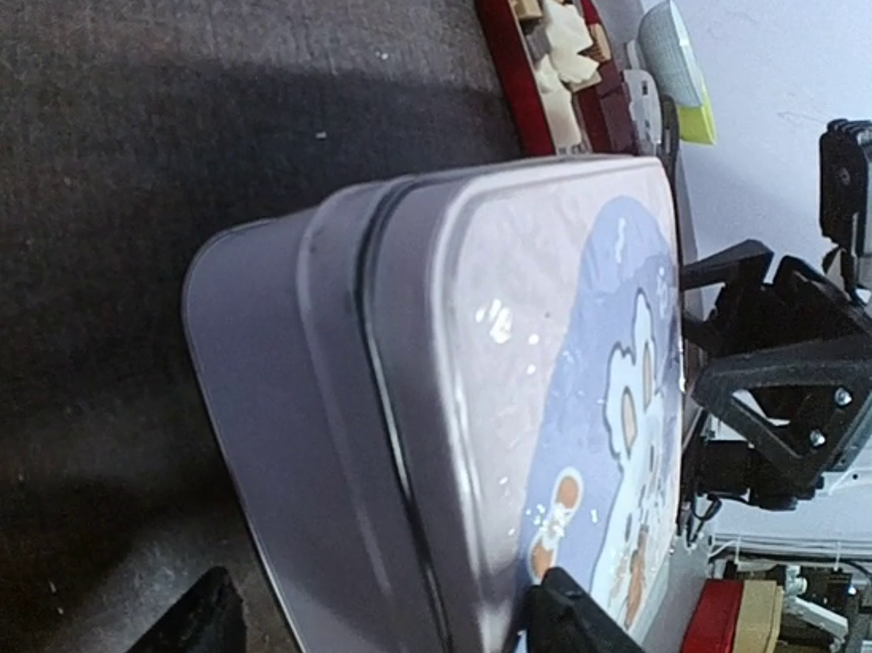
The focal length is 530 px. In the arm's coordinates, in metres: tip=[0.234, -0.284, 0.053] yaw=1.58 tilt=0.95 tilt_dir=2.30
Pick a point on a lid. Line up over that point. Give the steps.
Lid: at (526, 337)
Where the gripper would land: (385, 597)
Offset right in the image ≈ 0.003 m
Offset up in the image ≈ 0.049 m
Image right, in the arm's axes = (cos(yaw), sin(yaw)) = (cos(1.58), sin(1.58)) = (-0.009, 1.000)
Image up, in the arm's axes = (-sin(yaw), cos(yaw)) = (-1.000, -0.009)
Move = offset right × image right + offset up × image up = 0.003 × (-0.009, 1.000) + 0.049 × (-1.000, -0.009) = (-0.049, 0.003) m
Goal = tip + move = (0.234, -0.284) + (-0.049, 0.003) = (0.185, -0.281) m
Distance to move = √((-0.049)² + 0.003²) = 0.049 m
Lined up before moving (within 0.02 m)? 0.049 ≥ 0.02, so no
